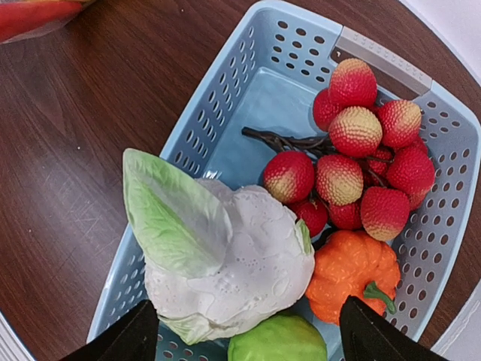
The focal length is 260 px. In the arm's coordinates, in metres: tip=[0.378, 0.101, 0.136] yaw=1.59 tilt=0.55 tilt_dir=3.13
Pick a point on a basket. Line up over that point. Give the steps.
Basket: at (263, 82)
Going straight down, the gripper lands at: (246, 284)
Gap right in the picture ≈ 0.019 m
Gap up in the picture ≈ 0.164 m
Picture right, in the arm's axes = (cos(yaw), sin(yaw)) = (cos(1.59), sin(1.59)) = (-0.019, 1.000)
Picture up, in the arm's axes = (-sin(yaw), cos(yaw)) = (-1.000, -0.019)
Move = gap right × picture right + gap up × picture up = 0.019 × (-0.019, 1.000) + 0.164 × (-1.000, -0.019) = (-0.164, 0.016) m
Target = tip + move = (0.378, 0.101) + (-0.164, 0.016) = (0.214, 0.117) m
Length of the move = √((-0.164)² + 0.016²) = 0.165 m
Lined up already (within 0.02 m)? 0.165 ≥ 0.02, so no
